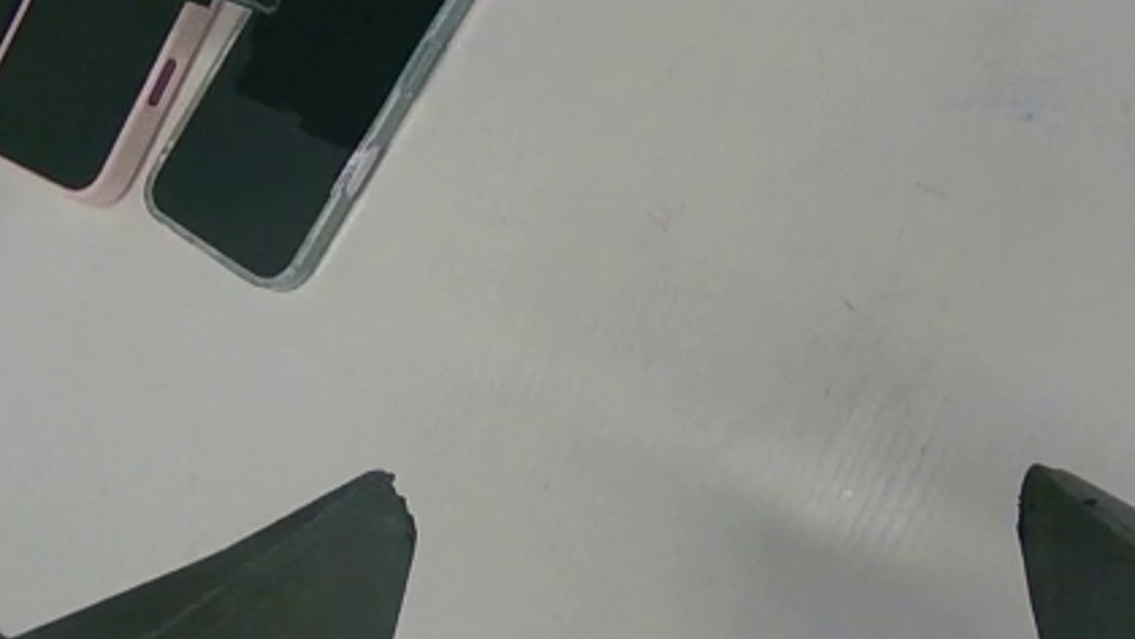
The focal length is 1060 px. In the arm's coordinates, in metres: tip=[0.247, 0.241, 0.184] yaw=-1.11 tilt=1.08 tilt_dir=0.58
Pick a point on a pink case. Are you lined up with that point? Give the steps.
Pink case: at (193, 23)
Where the gripper would land if lowered straight down: (851, 529)
Offset right in the picture ≈ -0.237 m
Offset up in the picture ≈ 0.187 m
Picture right, in the arm's axes = (cos(yaw), sin(yaw)) = (cos(-1.11), sin(-1.11)) = (0.445, -0.896)
Picture up, in the arm's axes = (-sin(yaw), cos(yaw)) = (0.896, 0.445)
Move = offset right × picture right + offset up × picture up = -0.237 × (0.445, -0.896) + 0.187 × (0.896, 0.445) = (0.062, 0.296) m
New position = tip + move = (0.247, 0.241) + (0.062, 0.296) = (0.309, 0.537) m
Distance to move = √(0.062² + 0.296²) = 0.302 m
Lined up (within 0.02 m)? 0.302 ≥ 0.02, so no
